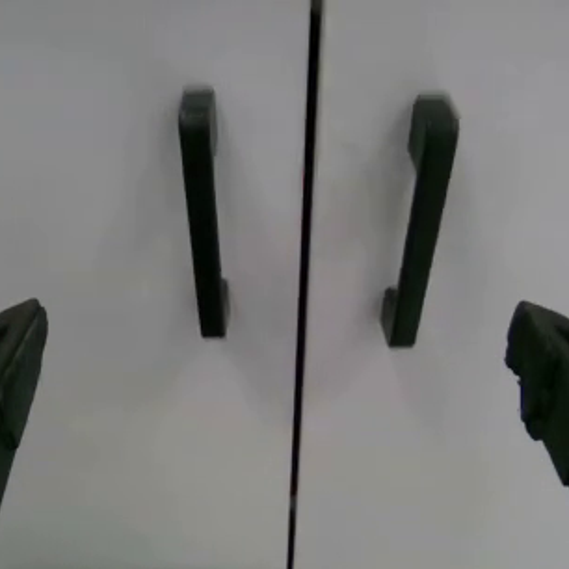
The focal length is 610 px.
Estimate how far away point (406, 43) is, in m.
0.20
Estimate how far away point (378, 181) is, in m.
0.23
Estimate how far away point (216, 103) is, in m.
0.22
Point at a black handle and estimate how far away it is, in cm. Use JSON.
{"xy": [434, 114], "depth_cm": 19.9}
